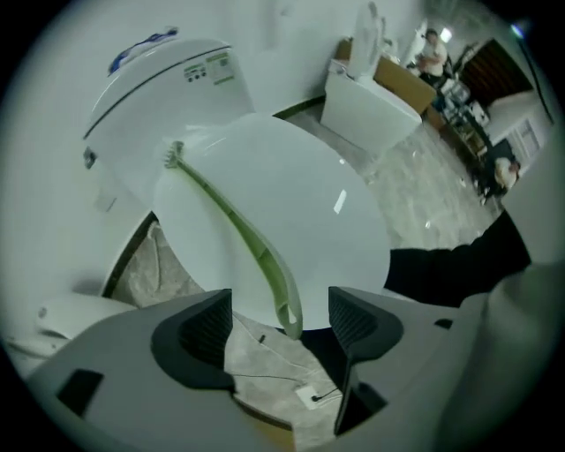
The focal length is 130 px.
Which is the more distant of the spot at pixel x=400, y=214 and the spot at pixel x=342, y=321? Tell me briefly. Answer: The spot at pixel x=400, y=214 is further.
Okay, the spot at pixel x=332, y=116 versus the spot at pixel x=391, y=154: which one's closer to the camera? Tell me briefly. Answer: The spot at pixel x=332, y=116 is closest.
In terms of distance to the camera, which is greater: the spot at pixel x=295, y=115 or the spot at pixel x=393, y=301? Tell me briefly. Answer: The spot at pixel x=295, y=115 is more distant.
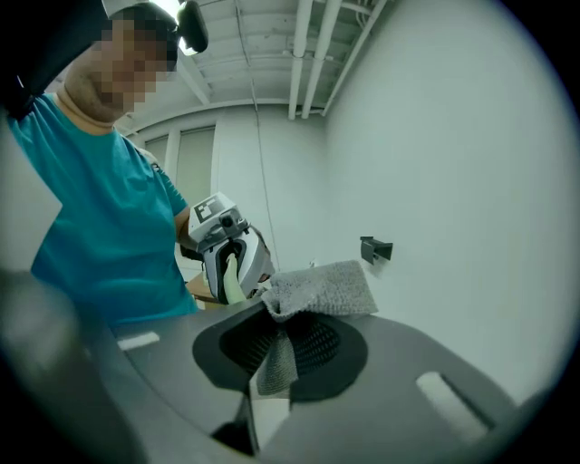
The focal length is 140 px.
Which is the more distant of the spot at pixel x=349, y=249 and the cloth at pixel x=320, y=291? Tell me briefly. Answer: The spot at pixel x=349, y=249 is further.
Okay, the spot at pixel x=342, y=195 versus the spot at pixel x=316, y=305: which one's closer to the camera? Tell me briefly. Answer: The spot at pixel x=316, y=305 is closest.
In terms of distance to the camera, which is greater: the spot at pixel x=333, y=257 or the spot at pixel x=399, y=254? Tell me briefly. Answer: The spot at pixel x=333, y=257 is more distant.
